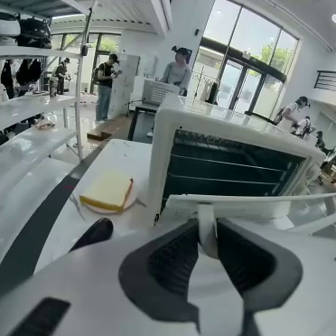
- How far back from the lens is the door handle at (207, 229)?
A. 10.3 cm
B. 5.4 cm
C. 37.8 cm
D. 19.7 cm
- A
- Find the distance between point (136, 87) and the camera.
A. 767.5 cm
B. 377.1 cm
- B
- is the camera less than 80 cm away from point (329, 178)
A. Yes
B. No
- B
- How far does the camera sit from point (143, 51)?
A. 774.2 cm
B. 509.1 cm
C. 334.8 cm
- C
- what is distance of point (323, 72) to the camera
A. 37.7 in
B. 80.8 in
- B
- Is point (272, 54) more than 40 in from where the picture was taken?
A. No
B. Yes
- B
